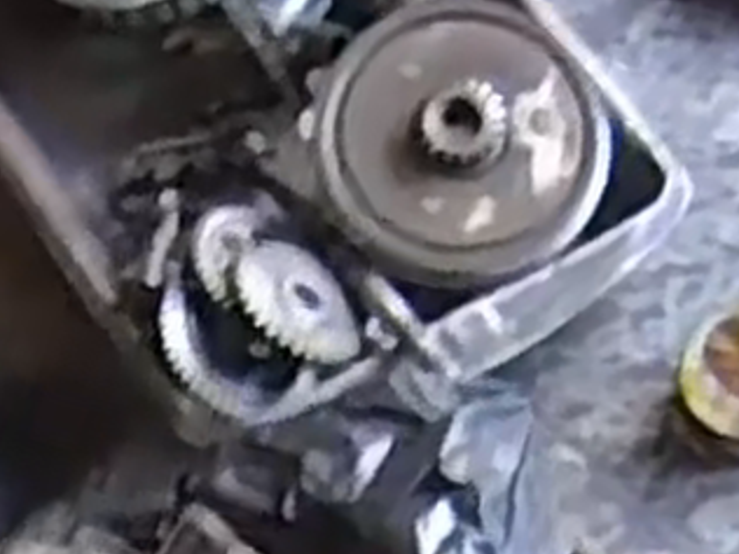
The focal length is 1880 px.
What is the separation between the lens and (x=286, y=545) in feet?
1.969

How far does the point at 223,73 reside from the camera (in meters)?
0.870

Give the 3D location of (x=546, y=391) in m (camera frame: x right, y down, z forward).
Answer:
(0.075, 0.049, 0.794)

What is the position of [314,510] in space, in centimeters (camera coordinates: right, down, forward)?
(-1.7, 7.3, 58.9)

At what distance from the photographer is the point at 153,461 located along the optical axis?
2.660ft

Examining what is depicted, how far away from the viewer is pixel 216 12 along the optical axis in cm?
82.4

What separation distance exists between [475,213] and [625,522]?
0.459ft

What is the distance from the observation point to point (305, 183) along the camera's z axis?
84.2cm

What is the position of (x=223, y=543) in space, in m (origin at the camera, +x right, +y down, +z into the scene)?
(-0.043, 0.078, 0.553)

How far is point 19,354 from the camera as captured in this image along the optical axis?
82.9 cm

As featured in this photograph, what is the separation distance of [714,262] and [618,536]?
14.3cm

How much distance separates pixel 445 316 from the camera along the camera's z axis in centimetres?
76.6

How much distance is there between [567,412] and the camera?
786mm

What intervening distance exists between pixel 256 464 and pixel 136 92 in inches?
11.97

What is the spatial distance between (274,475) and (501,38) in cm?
26.1

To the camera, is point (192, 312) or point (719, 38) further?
point (719, 38)

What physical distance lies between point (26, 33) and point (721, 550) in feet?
1.308

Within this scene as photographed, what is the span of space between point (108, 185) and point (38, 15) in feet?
0.374

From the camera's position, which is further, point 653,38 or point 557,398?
point 653,38

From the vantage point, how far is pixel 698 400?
0.759 metres
